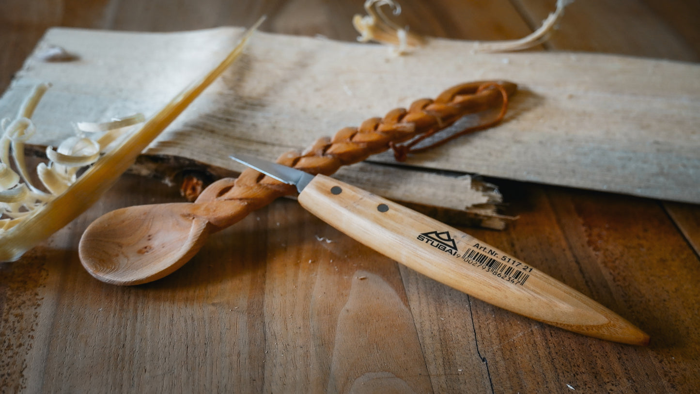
For this image, determine the depth of the carving knife at [448, 254]. Measure in centimeters. -> 23.9 cm
What depth does the camera see pixel [310, 327] at? Measure in centimeters. -> 24.8 cm
Could you tell me how far apart pixel [177, 51] and the carving knife at [448, 254] really are? Measure in centimeters. -> 19.2 cm
what is distance between pixel [632, 229] and pixel [606, 148]
Measure in centimeters. -> 4.0 cm
Depth to pixel [606, 148], please. Measure in centimeters. -> 30.9 cm
Looking at this photo, is pixel [177, 51] farther from the camera than pixel [632, 229]? Return a boolean. -> true
